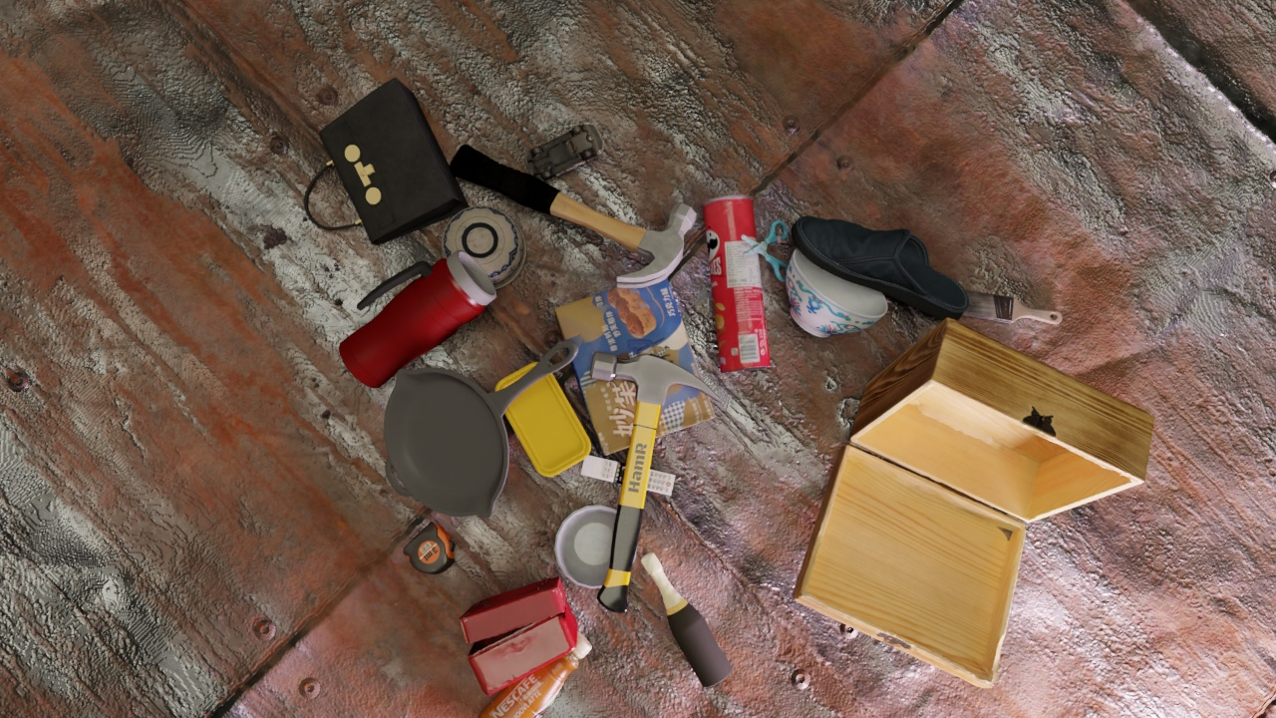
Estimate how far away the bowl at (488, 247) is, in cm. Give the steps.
Edge pixels: (449, 220), (521, 267)
Real span parallel to the image plane ~ 11.5 cm
Span in pixels = sqrt((521 - 449)**2 + (267 - 220)**2) = 86 px
Focal length ~ 910 px
Distance from the camera = focal length * real span / span in pixels = 910 * 11.5 / 86 = 121.7 cm
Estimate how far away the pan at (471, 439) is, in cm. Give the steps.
Edge pixels: (390, 483), (578, 343)
Real span parallel to the image plane ~ 28.9 cm
Span in pixels = sqrt((578 - 390)**2 + (483 - 343)**2) = 234 px
Distance from the camera = focal length * real span / span in pixels = 910 * 28.9 / 234 = 112.4 cm
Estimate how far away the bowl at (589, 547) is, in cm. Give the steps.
Edge pixels: (588, 505), (588, 588)
Real span parallel to the image plane ~ 10.9 cm
Span in pixels = 588 - 505 = 83 px
Distance from the camera = focal length * real span / span in pixels = 910 * 10.9 / 83 = 119.5 cm
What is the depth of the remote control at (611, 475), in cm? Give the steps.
Edge pixels: (582, 464), (673, 486)
Real span parallel to the image plane ~ 12.5 cm
Span in pixels = sqrt((673 - 582)**2 + (486 - 464)**2) = 94 px
Distance from the camera = focal length * real span / span in pixels = 910 * 12.5 / 94 = 121.0 cm
